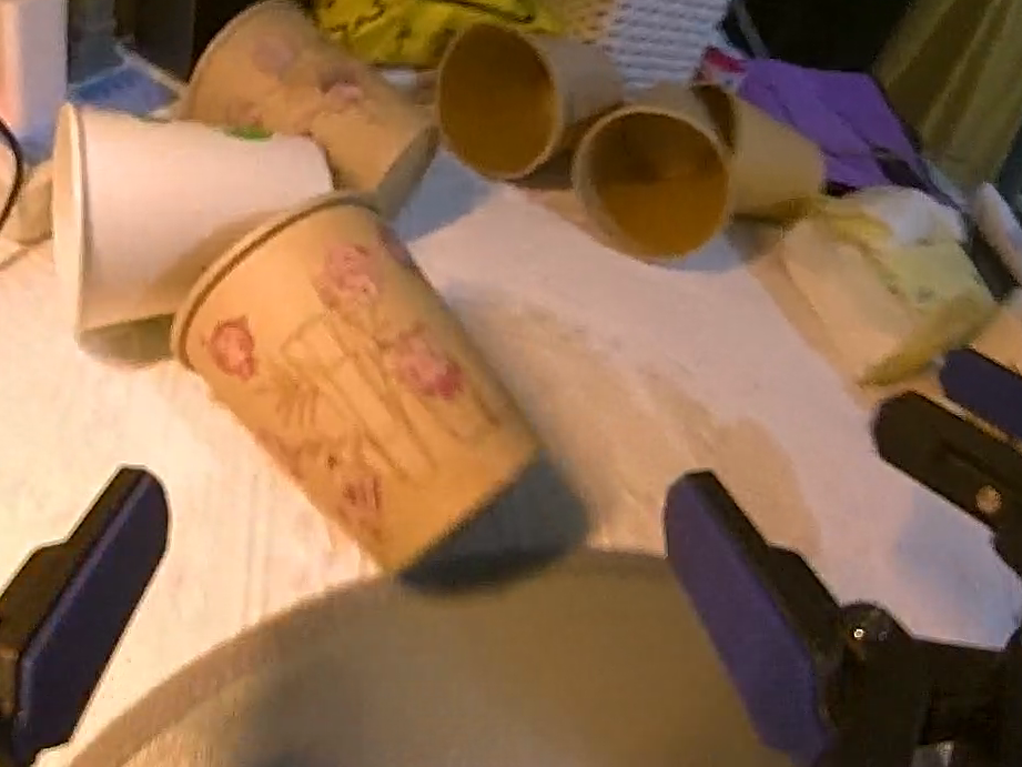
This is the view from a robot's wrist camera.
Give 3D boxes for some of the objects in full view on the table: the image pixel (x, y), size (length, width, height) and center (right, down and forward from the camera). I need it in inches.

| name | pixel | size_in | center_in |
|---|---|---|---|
| brown paper cup | [319, 330] | [3.3, 2.0, 2.6] | [-1.6, 0.3, 6.7] |

